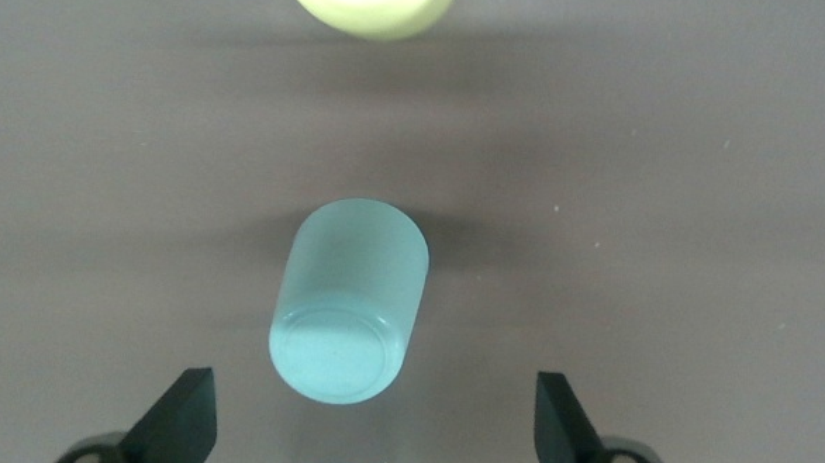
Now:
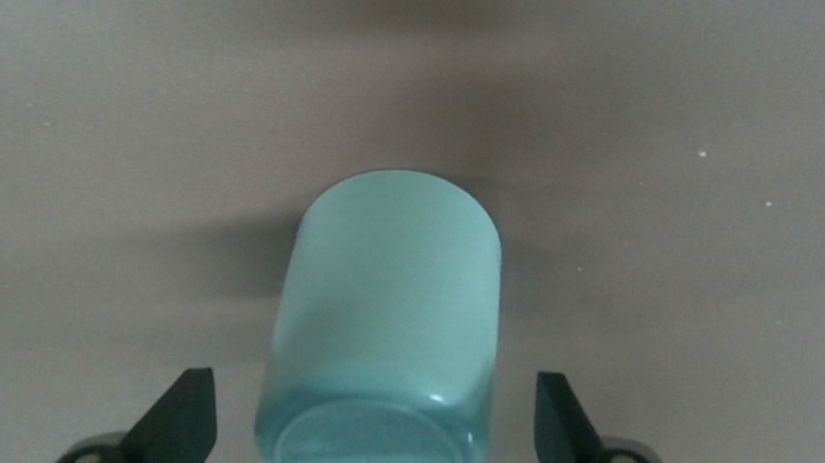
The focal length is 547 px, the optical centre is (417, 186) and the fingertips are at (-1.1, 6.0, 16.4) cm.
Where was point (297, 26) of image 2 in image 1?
[311, 99]
